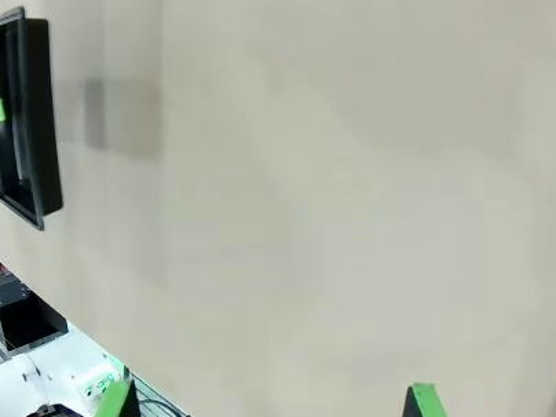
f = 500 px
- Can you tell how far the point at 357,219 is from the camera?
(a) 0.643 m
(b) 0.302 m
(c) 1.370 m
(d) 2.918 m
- (b)
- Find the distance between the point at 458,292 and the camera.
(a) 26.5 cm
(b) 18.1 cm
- (a)
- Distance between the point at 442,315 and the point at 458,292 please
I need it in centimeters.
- 1.9 cm
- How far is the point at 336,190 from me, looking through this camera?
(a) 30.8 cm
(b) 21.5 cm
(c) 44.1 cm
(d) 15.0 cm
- (a)
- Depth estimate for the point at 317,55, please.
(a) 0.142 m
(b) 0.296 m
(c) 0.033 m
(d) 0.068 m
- (b)
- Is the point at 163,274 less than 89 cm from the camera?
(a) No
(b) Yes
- (b)
